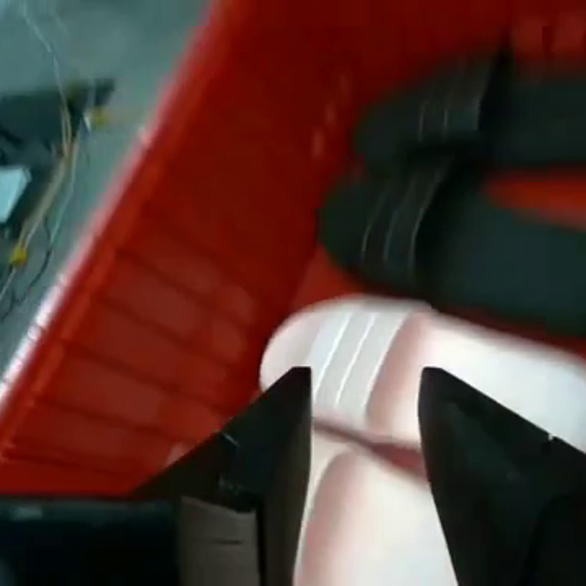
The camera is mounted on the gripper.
Prompt: Is the axis the gripper points along within 2 in of the black slide located at column 464, row 253?
1: Yes
2: No
Response: 2

Prompt: Considering only horizontal position, should the bin located at column 201, row 266 be moved right or left to be centred in the frame?
1: right
2: left
Response: 1

Prompt: The black slide located at column 464, row 253 is fixed in place; which horizontal direction should the pink slide located at column 367, row 341 be shifted to reach it?
1: left
2: right
Response: 2

Prompt: Would the fingertips move past the black slide located at column 464, row 253 with the gripper advancing 20 in?
1: Yes
2: No
Response: 1

Prompt: Will the fingertips stop short of the pink slide located at column 367, row 341 if the gripper is pushed forward 20 in?
1: Yes
2: No
Response: 2

